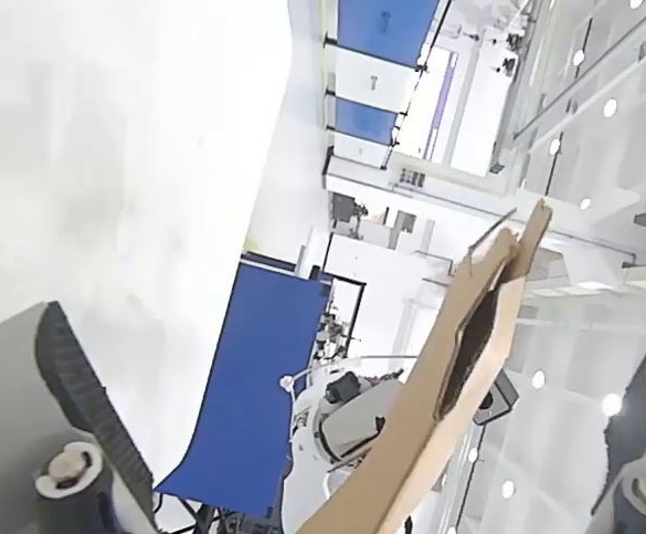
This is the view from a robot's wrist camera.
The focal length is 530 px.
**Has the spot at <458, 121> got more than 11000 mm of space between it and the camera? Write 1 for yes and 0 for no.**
0

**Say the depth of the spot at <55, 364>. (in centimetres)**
9.7 cm.

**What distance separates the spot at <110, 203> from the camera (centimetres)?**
About 34.0 cm.

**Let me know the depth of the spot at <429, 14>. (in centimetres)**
Looks like 456.4 cm.

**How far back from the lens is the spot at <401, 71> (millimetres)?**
The camera is 5289 mm from the spot at <401, 71>.

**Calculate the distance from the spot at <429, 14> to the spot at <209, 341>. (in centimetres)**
I'd say 457.1 cm.

